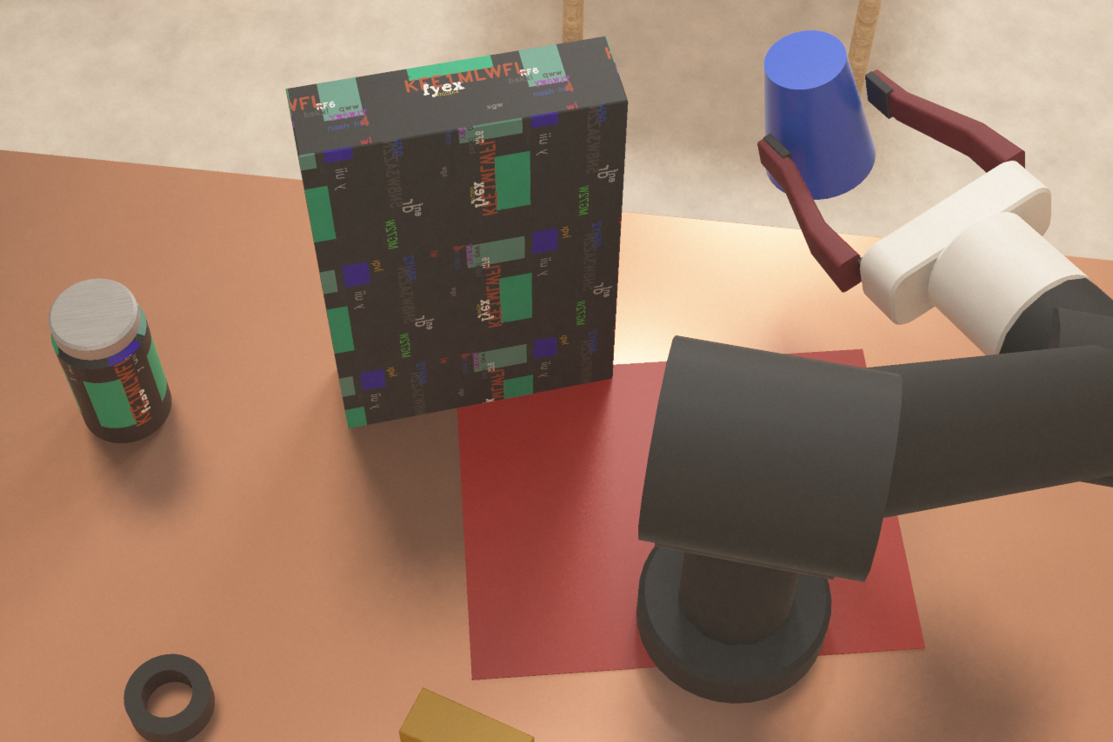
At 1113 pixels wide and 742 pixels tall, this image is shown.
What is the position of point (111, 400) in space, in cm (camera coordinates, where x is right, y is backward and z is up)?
(-29.8, -117.2, -2.0)

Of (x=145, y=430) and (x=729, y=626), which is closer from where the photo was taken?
(x=729, y=626)

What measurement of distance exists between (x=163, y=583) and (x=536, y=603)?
0.249 meters

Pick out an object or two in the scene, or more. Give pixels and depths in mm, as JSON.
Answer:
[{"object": "cup", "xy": [817, 113], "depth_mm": 1121}]

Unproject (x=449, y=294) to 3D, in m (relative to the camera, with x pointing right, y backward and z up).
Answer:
(-0.069, -1.126, 0.049)

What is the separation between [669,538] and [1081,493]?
529 mm

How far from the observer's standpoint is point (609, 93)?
1012mm

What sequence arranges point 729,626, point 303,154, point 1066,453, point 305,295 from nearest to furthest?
1. point 1066,453
2. point 303,154
3. point 729,626
4. point 305,295

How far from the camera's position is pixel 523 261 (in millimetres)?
1114

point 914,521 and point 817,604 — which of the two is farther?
point 914,521

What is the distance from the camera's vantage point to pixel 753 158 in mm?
2356

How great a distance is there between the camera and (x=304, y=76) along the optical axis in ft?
7.987

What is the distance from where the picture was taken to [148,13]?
2500mm

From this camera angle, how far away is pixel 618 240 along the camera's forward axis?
3.668ft

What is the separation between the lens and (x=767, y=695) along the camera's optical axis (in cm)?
111.1

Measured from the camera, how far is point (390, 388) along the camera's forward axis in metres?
1.200

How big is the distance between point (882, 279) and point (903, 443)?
267mm

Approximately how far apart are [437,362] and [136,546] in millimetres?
237
